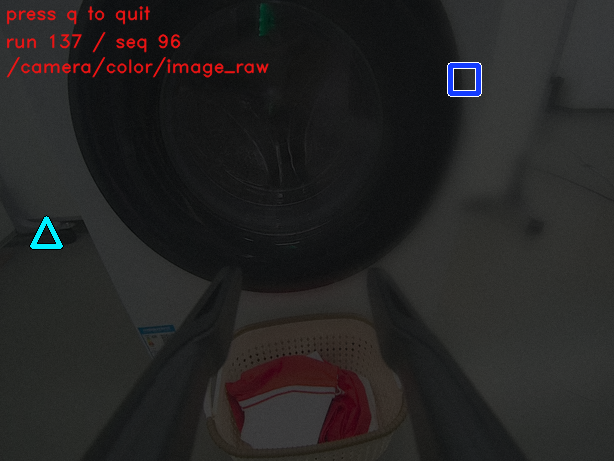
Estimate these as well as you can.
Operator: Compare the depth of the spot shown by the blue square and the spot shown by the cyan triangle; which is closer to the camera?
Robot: spot shown by the blue square
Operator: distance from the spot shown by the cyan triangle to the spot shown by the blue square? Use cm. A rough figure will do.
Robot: 141
